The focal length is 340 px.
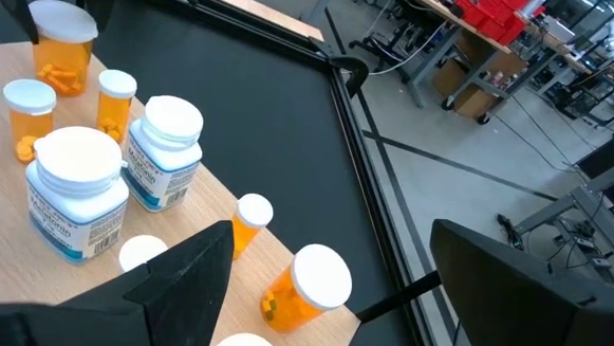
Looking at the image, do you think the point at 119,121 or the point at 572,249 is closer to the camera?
the point at 119,121

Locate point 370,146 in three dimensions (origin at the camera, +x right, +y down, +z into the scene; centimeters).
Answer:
(42.6, -17.8, 232.1)

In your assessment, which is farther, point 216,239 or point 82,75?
point 82,75

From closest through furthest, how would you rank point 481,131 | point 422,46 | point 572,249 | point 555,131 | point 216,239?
1. point 216,239
2. point 572,249
3. point 422,46
4. point 481,131
5. point 555,131

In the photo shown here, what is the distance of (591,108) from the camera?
4.87m

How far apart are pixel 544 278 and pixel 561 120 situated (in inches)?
250.69

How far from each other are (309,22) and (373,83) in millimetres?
785

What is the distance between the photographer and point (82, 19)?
0.27 meters

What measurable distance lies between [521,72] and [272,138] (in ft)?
12.79

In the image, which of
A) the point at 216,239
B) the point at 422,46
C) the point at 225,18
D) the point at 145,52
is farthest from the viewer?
the point at 422,46

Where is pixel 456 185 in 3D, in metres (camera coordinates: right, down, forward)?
(1.116, 0.095, 2.585)

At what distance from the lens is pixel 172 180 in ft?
0.81

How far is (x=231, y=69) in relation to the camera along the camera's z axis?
1.745 ft

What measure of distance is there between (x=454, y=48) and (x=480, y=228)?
2.10 meters

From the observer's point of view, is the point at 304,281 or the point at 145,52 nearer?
the point at 304,281

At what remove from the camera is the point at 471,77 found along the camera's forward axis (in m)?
3.34

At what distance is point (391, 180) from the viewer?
219.1cm

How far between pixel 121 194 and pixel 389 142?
2.40 m

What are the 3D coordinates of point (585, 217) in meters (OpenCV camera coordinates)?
(1.999, 0.318, 2.473)

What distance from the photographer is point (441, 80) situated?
3.70 m

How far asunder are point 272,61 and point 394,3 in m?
3.09

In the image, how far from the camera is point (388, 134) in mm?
2556

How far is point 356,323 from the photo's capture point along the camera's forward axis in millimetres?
301
